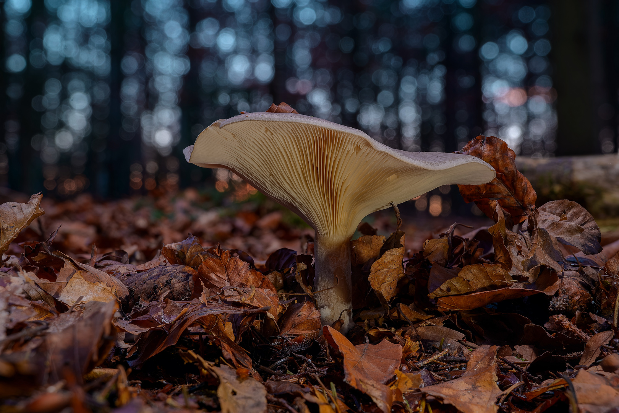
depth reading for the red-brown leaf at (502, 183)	0.251 m
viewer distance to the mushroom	0.221 m
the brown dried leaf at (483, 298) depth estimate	0.216 m
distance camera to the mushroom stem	0.232 m
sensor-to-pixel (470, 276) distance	0.217 m
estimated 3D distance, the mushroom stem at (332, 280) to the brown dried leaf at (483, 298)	0.082 m
